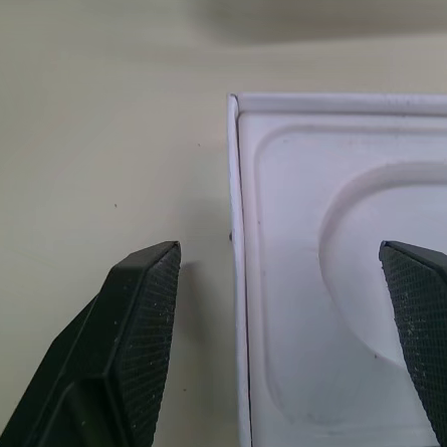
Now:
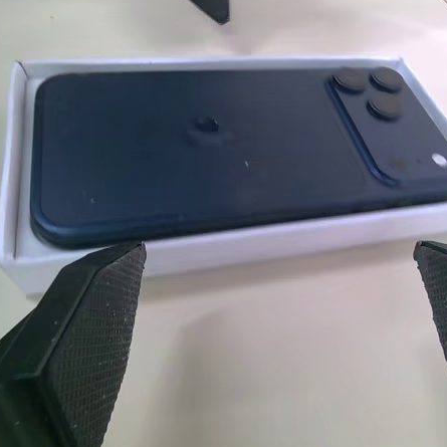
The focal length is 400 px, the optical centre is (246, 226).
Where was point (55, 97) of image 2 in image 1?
moved
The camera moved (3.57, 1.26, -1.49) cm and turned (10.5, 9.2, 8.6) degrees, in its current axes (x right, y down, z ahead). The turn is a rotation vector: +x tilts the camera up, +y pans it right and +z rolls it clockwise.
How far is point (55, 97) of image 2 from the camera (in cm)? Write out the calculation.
Same point in image 1: it moved, so can't triangulate
Depth ≈ 14.5 cm
